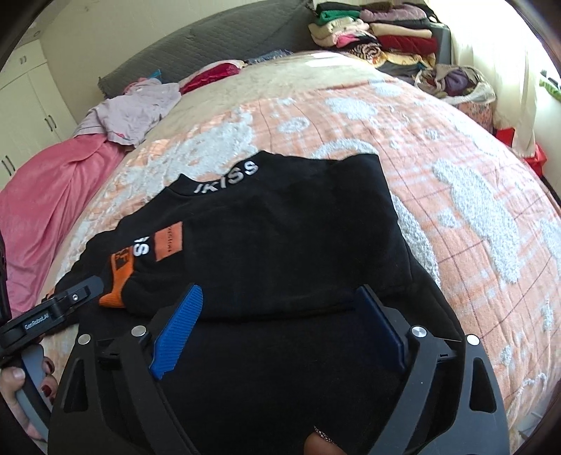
is the surface at <330, 301> behind the cuff located at <119, 275> depth-wise No
What's the distance to the sweatshirt located at <280, 224> from the camera position? 20.8 cm
Camera-to-surface at <365, 348> range? 12.1 cm
distance camera the surface at <261, 156> 27.7 cm
The surface at <207, 137>: more than 28 cm from the lens or not? Yes
Nearer to camera: the surface at <155, 180>, or the surface at <354, 68>? The surface at <155, 180>
How far does the camera sit from the surface at <439, 125>? 27.4 cm
Distance between the surface at <207, 137> and the cuff located at <119, 275> please 34.1 cm
